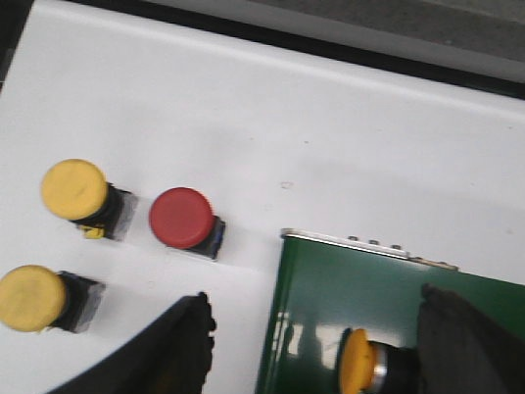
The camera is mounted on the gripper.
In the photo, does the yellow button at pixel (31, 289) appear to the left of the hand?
yes
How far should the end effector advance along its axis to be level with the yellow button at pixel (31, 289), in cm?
approx. 15.0 centimeters
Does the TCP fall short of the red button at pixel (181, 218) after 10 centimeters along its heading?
yes
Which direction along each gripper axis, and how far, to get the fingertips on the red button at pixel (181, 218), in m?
left 0.078 meters, down 0.033 meters and forward 0.179 meters
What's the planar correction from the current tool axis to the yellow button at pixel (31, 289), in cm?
left 15.8 centimeters and down 6.5 centimeters
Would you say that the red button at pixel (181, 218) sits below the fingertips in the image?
no
